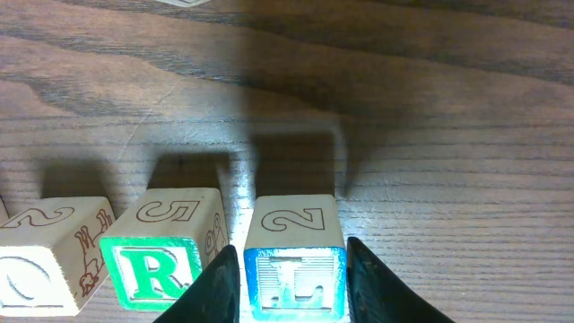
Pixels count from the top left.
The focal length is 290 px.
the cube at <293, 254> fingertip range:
1.4 cm.
